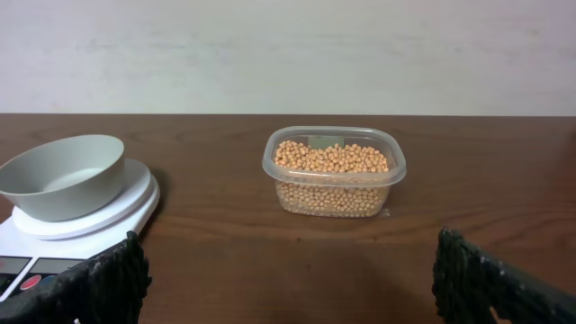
The separation between the fingertips and the scale located at (x=45, y=247) measures 31.5 cm.
